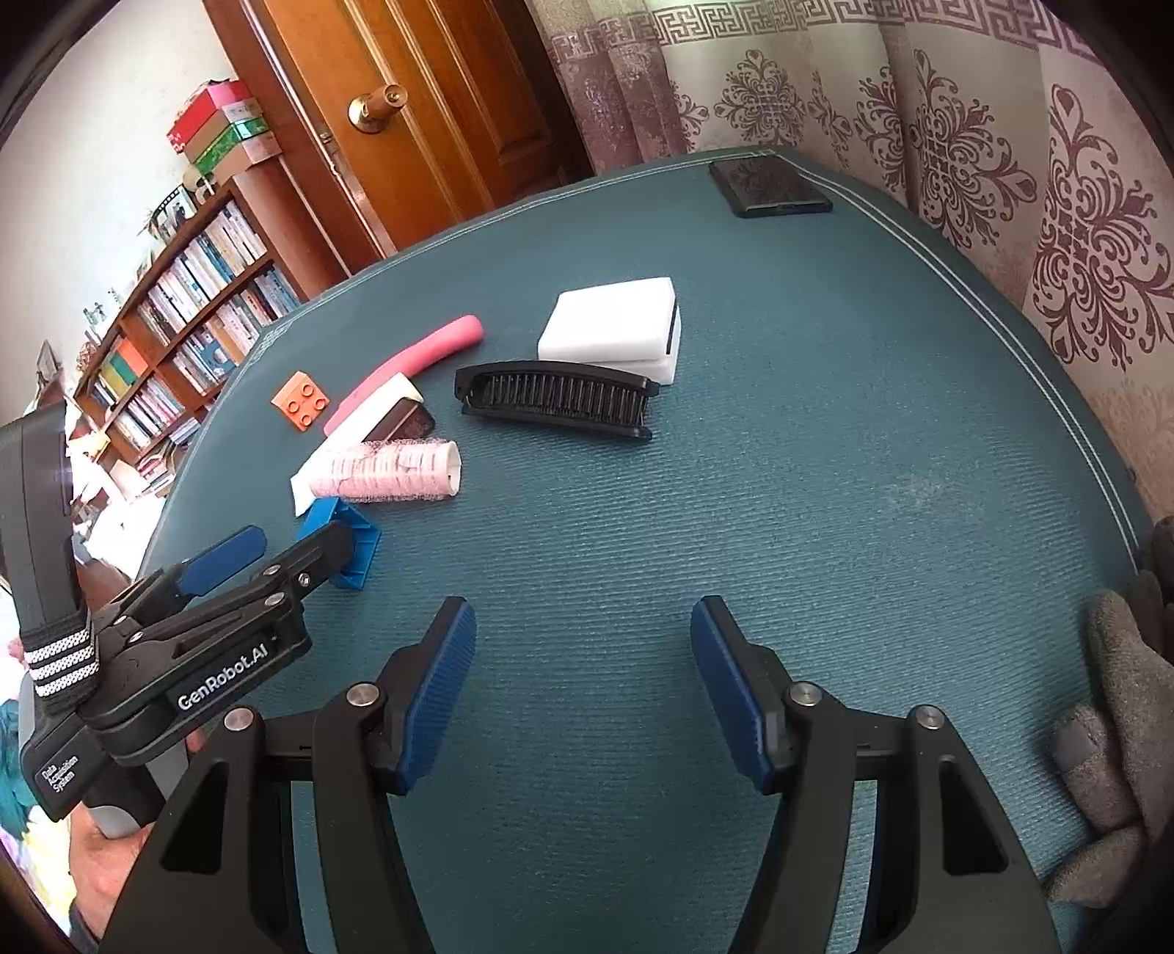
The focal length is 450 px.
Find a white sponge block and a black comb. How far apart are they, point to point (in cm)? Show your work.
White sponge block: pixel (625, 326), depth ≈ 18.0 cm
Black comb: pixel (536, 392), depth ≈ 19.1 cm
Gap in the image plane ≈ 4.6 cm
Depth gap = 19.1 - 18.0 = 1.1 cm
Straight-line distance = √(gap in the image plane² + depth gap²) = √(4.6² + 1.1²) = 4.7 cm
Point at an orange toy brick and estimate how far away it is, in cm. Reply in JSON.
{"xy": [299, 398], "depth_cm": 27.4}
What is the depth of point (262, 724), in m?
0.062
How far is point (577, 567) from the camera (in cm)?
15.6
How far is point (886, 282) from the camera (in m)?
0.189
